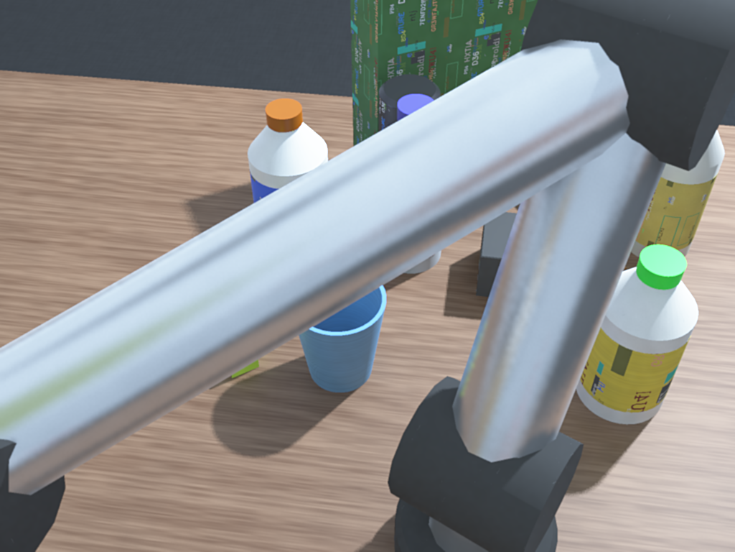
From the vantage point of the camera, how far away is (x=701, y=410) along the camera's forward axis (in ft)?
2.113

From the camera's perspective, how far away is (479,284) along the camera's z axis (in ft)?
2.359

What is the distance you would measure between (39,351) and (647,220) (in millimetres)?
551

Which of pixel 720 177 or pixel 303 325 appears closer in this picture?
pixel 303 325

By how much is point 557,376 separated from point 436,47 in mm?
404

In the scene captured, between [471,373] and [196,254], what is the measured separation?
0.592 feet

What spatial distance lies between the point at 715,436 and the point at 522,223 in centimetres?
30.9

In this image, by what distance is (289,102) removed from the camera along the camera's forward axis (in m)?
0.691

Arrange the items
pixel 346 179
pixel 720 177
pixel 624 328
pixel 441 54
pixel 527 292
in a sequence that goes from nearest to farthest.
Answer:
pixel 346 179 < pixel 527 292 < pixel 624 328 < pixel 441 54 < pixel 720 177

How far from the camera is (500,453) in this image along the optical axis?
0.457 metres

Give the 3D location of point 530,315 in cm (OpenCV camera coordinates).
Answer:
(8.3, 2.0, 42.7)

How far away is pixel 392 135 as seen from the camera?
0.368 metres

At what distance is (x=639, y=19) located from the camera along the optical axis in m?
0.364

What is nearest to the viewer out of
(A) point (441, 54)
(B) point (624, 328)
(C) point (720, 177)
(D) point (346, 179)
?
(D) point (346, 179)

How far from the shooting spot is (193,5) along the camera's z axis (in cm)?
253.2

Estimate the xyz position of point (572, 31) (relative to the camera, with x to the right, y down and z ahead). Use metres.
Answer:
(0.092, -0.110, 0.376)

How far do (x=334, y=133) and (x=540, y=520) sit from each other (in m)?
0.541

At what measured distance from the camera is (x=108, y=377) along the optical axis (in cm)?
33.9

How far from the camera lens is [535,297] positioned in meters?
0.424

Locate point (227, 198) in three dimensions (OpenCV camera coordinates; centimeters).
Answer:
(-13.8, -7.7, 82.4)

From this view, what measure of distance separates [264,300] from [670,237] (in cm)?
49.6

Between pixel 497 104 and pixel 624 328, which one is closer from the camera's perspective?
pixel 497 104

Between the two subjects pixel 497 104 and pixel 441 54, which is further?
pixel 441 54
